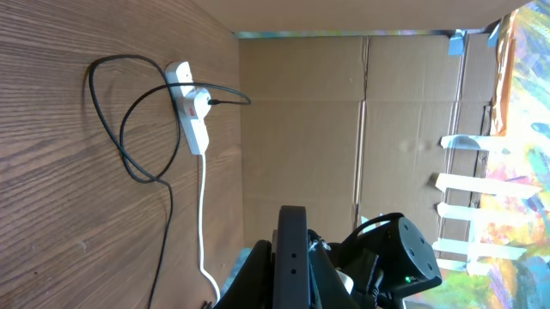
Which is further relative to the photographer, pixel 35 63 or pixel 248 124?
pixel 248 124

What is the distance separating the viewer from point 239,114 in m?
1.036

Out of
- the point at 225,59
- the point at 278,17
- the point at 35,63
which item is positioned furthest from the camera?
the point at 225,59

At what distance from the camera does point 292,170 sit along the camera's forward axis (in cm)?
107.1

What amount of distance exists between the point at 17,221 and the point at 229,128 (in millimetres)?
678

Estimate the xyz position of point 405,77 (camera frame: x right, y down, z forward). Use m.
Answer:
(0.436, -0.262, 0.935)

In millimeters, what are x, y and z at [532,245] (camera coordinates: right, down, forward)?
(928, 325, 999)

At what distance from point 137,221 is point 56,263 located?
5.71 inches

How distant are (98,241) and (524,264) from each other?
1.354m

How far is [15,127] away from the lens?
264mm

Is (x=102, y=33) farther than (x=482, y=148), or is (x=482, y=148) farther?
(x=482, y=148)

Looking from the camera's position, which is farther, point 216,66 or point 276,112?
point 276,112

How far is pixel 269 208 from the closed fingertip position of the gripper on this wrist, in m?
1.034

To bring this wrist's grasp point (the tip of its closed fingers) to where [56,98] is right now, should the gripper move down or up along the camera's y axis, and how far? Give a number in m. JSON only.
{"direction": "up", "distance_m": 0.097}

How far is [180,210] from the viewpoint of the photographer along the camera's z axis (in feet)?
1.967

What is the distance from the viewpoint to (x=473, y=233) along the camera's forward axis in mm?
1016

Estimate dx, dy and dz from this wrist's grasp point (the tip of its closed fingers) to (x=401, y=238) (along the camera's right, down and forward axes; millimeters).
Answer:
(111, 39, 148)

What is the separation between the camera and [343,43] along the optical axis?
94.4 centimetres

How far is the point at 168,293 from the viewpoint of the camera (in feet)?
1.821

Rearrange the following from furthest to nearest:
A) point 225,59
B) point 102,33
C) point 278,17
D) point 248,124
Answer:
point 248,124 → point 225,59 → point 278,17 → point 102,33

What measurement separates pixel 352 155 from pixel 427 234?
1.361 ft

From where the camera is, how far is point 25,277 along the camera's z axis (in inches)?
10.89

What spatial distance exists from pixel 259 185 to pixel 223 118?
0.350m

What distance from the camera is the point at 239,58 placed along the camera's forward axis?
100.9cm

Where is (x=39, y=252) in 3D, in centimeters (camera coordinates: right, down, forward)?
(-24.7, 10.2, 28.9)

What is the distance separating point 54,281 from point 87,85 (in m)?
0.231

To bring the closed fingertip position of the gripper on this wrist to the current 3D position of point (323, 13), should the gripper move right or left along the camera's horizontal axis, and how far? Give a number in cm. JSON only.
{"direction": "right", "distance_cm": 12.5}
